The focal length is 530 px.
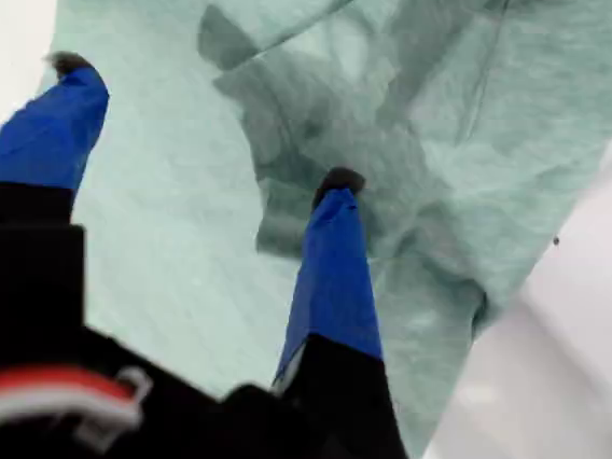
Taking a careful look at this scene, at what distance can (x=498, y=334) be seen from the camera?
7.15 inches

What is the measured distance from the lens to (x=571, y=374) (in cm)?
17.8

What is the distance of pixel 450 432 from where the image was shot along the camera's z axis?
0.694ft

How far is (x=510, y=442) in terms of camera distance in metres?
0.200

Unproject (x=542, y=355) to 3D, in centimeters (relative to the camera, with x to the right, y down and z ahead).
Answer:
(8.0, 4.3, 18.0)

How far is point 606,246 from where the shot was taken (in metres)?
0.158

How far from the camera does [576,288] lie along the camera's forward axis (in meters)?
0.165

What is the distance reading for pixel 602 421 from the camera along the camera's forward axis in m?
0.179

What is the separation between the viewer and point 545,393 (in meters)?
0.185

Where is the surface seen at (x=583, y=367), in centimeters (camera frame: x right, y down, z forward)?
(9.1, 4.6, 17.5)

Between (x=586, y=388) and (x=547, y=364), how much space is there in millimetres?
14

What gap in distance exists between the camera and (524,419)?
194mm

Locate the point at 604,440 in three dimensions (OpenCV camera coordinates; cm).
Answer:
(10.2, 7.2, 18.2)
